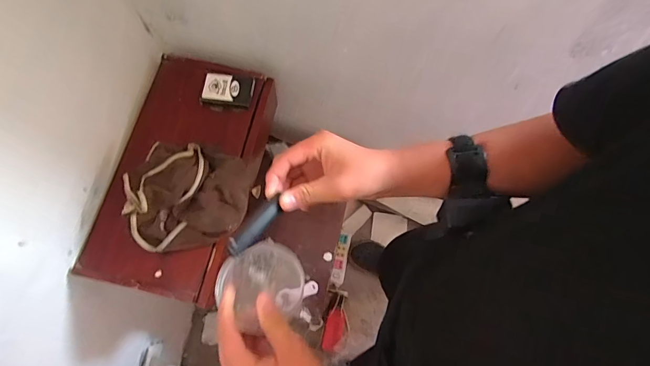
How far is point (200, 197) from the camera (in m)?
0.56
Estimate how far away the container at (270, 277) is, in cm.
37.6
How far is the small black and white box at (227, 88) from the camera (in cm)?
67.5
